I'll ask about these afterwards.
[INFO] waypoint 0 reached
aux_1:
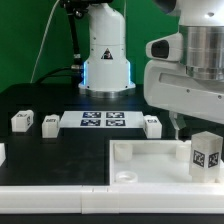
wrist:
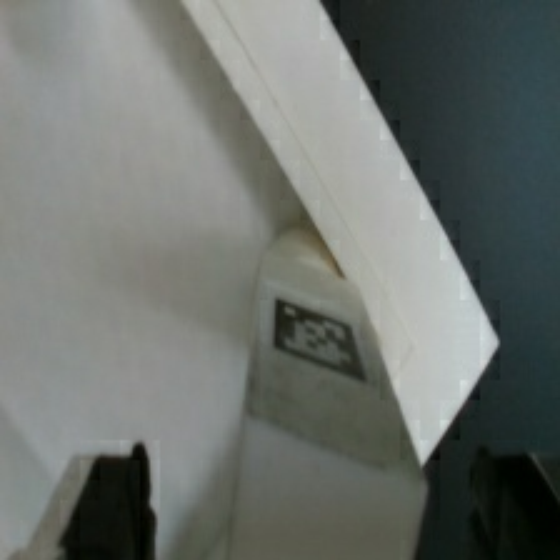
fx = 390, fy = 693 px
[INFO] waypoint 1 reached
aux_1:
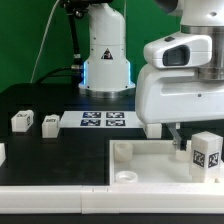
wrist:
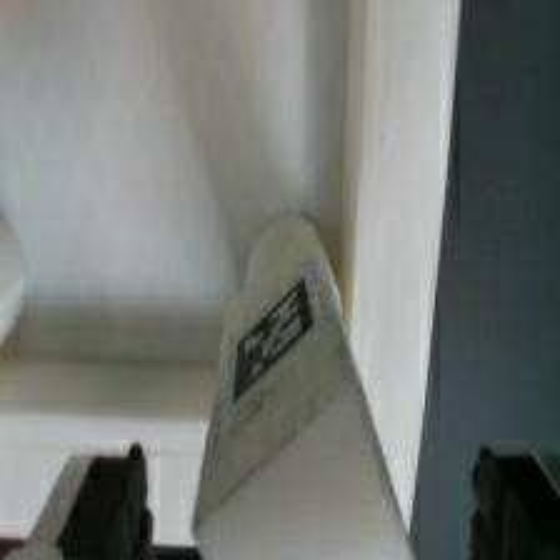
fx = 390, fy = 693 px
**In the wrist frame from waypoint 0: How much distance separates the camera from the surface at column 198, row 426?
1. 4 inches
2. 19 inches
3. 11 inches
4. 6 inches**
4

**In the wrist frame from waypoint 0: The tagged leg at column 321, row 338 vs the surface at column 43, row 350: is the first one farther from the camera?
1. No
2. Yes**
1

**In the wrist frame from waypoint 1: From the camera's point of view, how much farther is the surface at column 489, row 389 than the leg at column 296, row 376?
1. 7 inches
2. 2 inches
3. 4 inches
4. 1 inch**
3

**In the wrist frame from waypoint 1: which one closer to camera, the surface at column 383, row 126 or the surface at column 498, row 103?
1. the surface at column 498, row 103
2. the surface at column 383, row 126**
2

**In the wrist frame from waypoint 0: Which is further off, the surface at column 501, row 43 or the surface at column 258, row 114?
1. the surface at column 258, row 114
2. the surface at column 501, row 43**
2

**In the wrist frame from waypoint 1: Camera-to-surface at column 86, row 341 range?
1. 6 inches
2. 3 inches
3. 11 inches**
1

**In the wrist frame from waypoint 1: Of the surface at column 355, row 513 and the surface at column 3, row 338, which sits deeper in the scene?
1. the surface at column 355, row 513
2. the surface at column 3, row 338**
2

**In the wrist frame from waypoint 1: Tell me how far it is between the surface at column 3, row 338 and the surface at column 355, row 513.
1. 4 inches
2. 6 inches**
2

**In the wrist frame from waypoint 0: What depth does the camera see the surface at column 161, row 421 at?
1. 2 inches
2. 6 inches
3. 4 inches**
2

